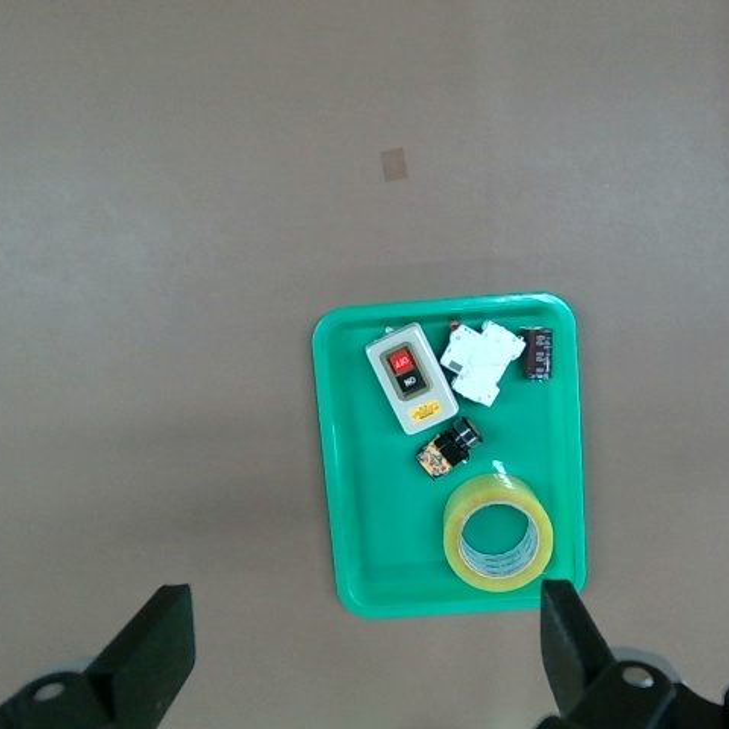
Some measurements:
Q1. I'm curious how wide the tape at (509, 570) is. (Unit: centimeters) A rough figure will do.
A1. 11 cm.

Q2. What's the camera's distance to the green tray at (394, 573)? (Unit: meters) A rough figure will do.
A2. 0.65 m.

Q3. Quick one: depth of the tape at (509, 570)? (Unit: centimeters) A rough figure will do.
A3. 60 cm.

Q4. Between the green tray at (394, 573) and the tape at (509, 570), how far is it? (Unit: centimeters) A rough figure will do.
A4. 13 cm.

